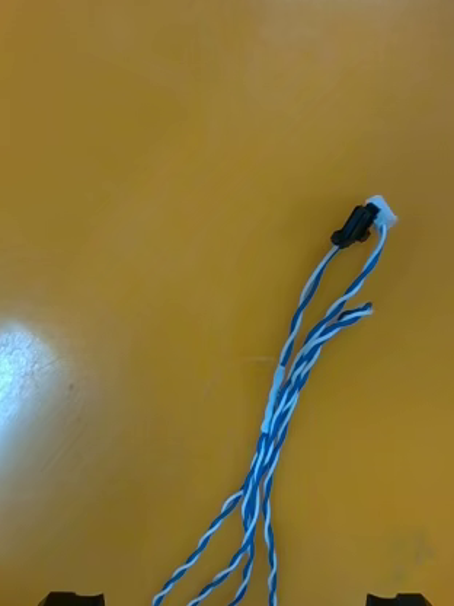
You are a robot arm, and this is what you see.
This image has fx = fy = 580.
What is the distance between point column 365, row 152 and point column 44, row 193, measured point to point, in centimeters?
8.5 centimeters
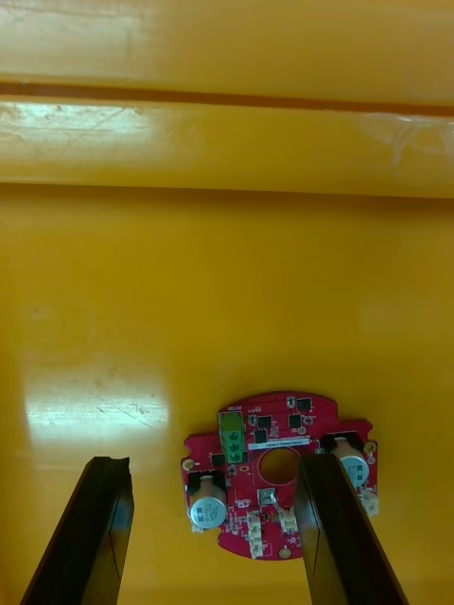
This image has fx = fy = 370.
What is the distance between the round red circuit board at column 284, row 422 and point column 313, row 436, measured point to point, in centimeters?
1.6 centimeters
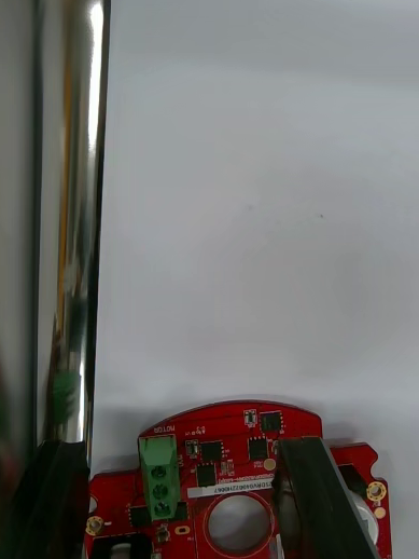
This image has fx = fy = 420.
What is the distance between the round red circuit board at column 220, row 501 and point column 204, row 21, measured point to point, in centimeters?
13.2 centimeters
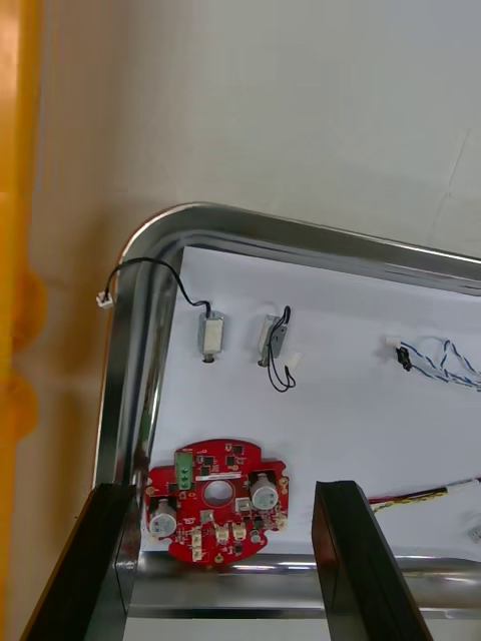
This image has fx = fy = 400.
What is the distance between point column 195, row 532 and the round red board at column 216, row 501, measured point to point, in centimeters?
2.4 centimeters
